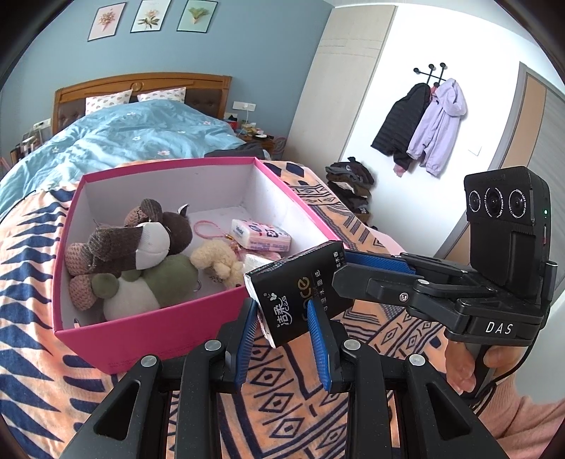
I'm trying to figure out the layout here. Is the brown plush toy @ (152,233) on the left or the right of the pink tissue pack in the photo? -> left
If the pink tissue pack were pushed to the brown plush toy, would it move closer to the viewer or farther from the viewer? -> closer
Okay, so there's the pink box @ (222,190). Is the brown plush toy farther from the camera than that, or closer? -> closer
